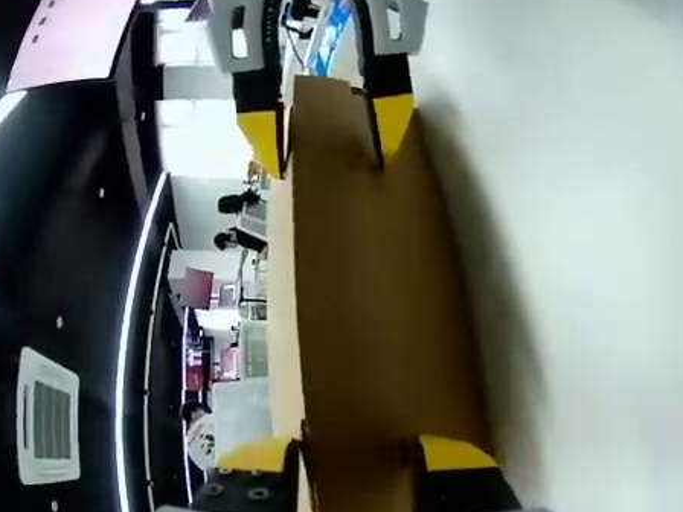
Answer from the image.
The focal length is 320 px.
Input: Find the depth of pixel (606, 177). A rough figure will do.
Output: 0.1 metres
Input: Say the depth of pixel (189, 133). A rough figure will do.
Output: 4.4 metres
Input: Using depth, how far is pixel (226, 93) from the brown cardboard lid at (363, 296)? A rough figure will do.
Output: 4.9 metres
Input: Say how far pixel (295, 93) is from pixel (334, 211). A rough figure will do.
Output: 0.1 metres
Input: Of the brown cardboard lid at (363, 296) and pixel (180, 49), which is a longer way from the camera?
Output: pixel (180, 49)
